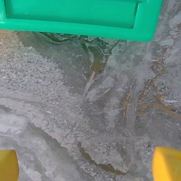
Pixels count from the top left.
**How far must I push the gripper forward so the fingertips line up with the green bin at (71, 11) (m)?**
0.086 m.

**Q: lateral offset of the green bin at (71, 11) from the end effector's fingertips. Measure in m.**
Left by 0.008 m.

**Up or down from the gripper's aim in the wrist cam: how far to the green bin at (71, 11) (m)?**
Up by 0.048 m.

